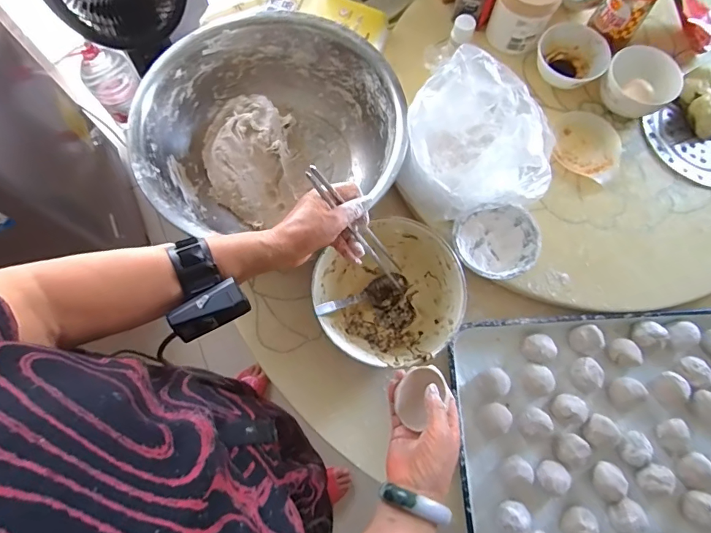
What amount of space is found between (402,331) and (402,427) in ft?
0.598

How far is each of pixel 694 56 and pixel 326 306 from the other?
0.768 m

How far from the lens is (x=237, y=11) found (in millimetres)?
676

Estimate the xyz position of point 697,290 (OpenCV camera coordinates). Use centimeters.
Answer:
(50.2, 3.6, 63.3)

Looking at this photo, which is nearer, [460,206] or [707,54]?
[460,206]

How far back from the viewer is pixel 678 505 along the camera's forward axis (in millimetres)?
562

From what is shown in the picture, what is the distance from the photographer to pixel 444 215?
0.600 meters

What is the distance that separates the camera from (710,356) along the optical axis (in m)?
0.622

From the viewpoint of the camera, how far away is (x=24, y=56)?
1.246 metres

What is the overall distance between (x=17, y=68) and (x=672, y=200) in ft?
5.449

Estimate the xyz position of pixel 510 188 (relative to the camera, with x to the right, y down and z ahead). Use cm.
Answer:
(18.9, -9.5, 52.6)

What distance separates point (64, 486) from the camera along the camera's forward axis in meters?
0.204

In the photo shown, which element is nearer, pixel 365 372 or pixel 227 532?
pixel 227 532

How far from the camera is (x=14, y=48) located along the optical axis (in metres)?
1.212

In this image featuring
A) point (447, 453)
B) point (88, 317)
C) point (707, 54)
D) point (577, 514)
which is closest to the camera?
point (88, 317)

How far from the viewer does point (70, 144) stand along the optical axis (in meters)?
1.473

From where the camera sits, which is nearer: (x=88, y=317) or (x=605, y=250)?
(x=88, y=317)

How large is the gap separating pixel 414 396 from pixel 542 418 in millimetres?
214

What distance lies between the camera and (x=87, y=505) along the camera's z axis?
20.6 cm

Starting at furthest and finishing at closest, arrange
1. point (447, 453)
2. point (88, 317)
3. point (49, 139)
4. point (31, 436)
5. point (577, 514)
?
1. point (49, 139)
2. point (577, 514)
3. point (447, 453)
4. point (88, 317)
5. point (31, 436)

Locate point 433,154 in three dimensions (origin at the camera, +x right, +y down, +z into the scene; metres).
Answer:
(0.119, -0.173, 0.664)

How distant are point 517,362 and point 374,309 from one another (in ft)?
0.720

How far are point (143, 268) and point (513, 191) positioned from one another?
41.6cm
